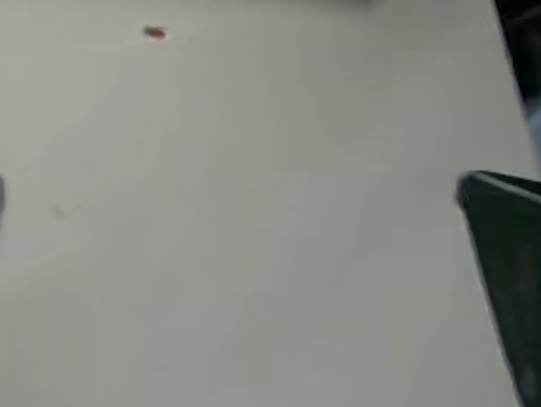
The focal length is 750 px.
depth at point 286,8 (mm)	257
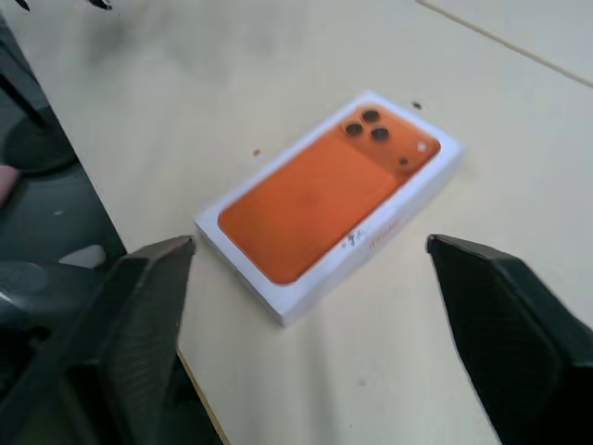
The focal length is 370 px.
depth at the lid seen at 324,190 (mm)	238
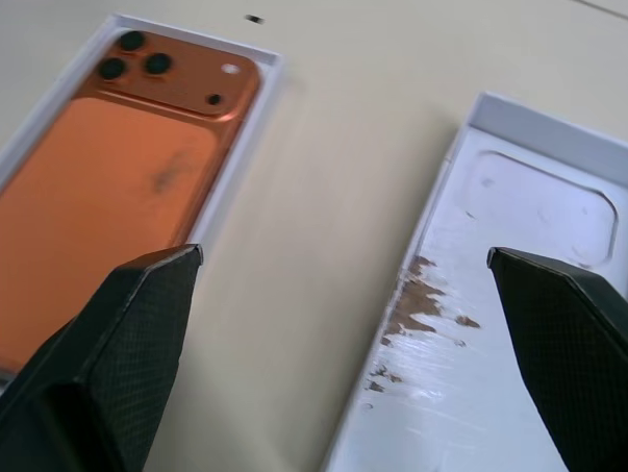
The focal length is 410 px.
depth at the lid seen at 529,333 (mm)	82
